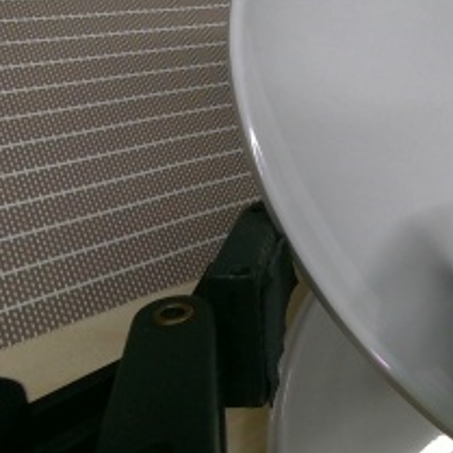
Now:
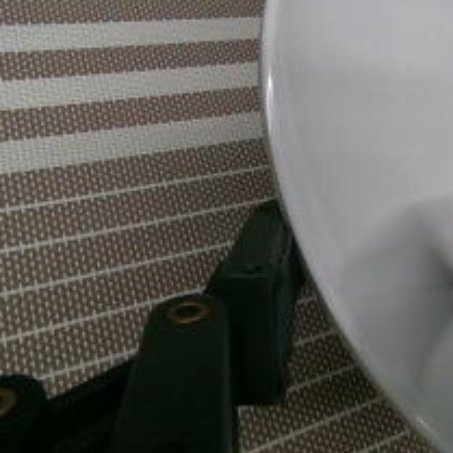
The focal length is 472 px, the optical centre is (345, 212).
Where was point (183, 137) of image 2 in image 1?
out of view
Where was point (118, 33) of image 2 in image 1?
out of view
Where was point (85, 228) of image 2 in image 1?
out of view
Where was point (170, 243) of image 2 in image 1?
out of view
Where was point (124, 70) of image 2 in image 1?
out of view
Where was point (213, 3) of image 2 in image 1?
out of view
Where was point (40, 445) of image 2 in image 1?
on the gripper
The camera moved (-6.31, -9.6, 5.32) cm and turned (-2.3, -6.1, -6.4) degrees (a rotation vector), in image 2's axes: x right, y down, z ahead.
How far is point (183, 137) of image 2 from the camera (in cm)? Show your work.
Same point in image 1: out of view, so can't triangulate
Depth ≈ 16.7 cm
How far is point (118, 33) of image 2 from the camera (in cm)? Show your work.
Same point in image 1: out of view, so can't triangulate
Depth ≈ 17.4 cm
